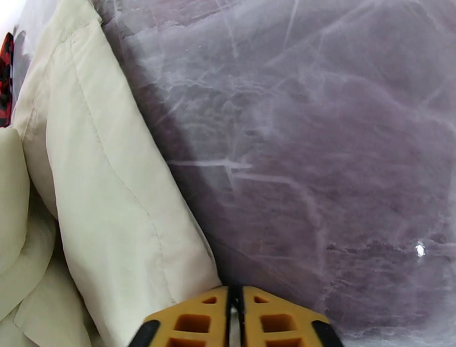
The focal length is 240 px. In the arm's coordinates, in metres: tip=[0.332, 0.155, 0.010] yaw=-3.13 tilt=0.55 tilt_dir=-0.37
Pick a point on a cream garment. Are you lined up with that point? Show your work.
Cream garment: pixel (138, 254)
Going straight down, the gripper lands at: (241, 292)
Error right in the picture: about -0.039 m
Error up in the picture: about 0.014 m
Picture right, in the arm's axes = (cos(yaw), sin(yaw)) = (cos(-3.13), sin(-3.13)) = (-1.000, -0.012)
Picture up, in the arm's axes = (-sin(yaw), cos(yaw)) = (0.012, -1.000)
Move = error right * picture right + error up * picture up = -0.039 * (-1.000, -0.012) + 0.014 * (0.012, -1.000) = (0.039, -0.014) m
New position = tip + move = (0.332, 0.155) + (0.039, -0.014) = (0.371, 0.141) m
Distance to move = sqrt(0.039^2 + (-0.014)^2) = 0.041 m
Lined up (within 0.02 m)? 0.041 >= 0.02, so no
